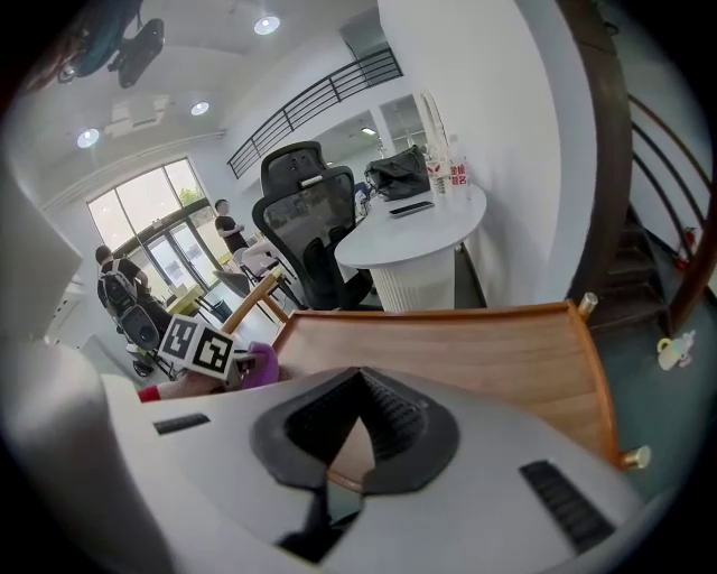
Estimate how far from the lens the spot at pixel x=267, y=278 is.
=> 0.418 meters
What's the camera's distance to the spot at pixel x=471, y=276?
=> 1.213 meters
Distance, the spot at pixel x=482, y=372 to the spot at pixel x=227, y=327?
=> 0.479 meters
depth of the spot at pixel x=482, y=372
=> 0.190 meters
